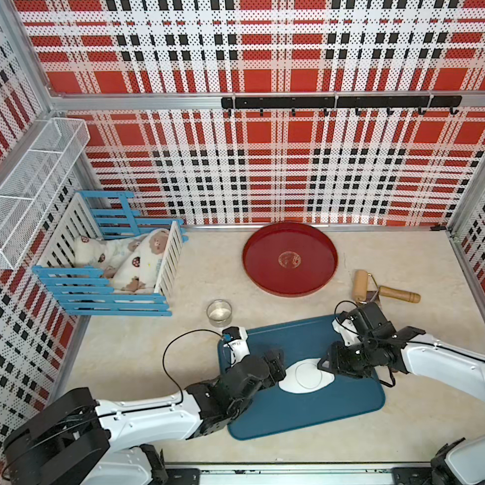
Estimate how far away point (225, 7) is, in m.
0.771
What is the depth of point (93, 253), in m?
1.049
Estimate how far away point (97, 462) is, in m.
0.434
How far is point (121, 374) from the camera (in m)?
0.918
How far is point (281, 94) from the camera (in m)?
0.920
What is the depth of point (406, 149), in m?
1.063
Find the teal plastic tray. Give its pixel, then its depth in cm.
(222, 347), 94.7 cm
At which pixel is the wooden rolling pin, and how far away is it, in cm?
(366, 289), 105.2 cm
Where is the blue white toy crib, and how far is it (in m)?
(95, 257), 1.059 m
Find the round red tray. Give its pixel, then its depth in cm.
(295, 259), 114.3 cm
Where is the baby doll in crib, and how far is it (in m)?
(131, 263), 1.055 m
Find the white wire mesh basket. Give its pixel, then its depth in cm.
(1, 233), 70.5 cm
